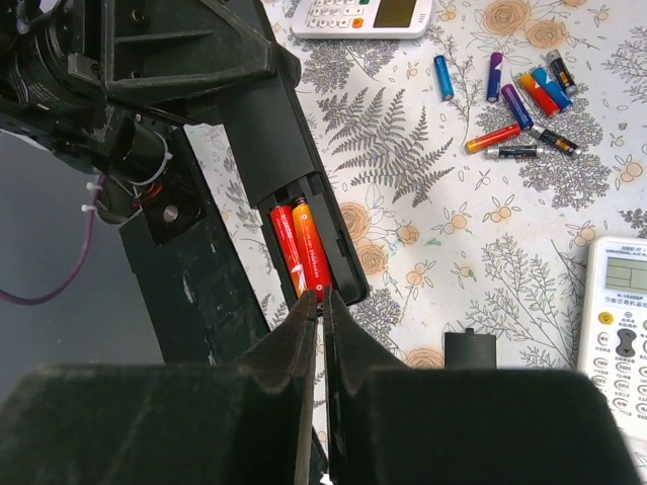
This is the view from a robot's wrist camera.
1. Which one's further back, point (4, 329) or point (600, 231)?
point (4, 329)
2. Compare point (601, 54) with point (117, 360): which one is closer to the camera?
point (601, 54)
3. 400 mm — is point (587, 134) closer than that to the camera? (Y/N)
Y
